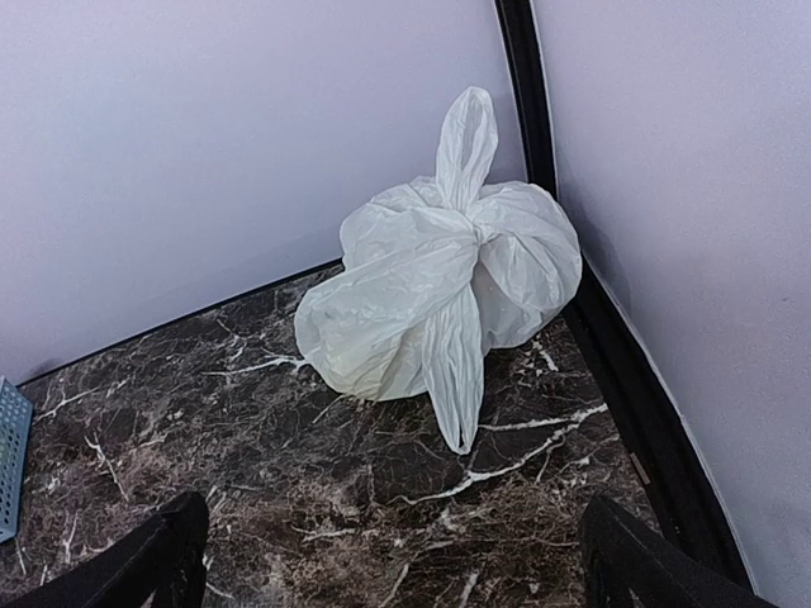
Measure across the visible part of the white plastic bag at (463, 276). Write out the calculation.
True size ~ 19.2 cm
Endpoints: (360, 207), (541, 329)
Size in the image = sqrt((541 - 360)**2 + (329 - 207)**2) = 218 px
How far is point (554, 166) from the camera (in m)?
0.51
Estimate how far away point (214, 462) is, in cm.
41.0
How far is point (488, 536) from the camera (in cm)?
29.1
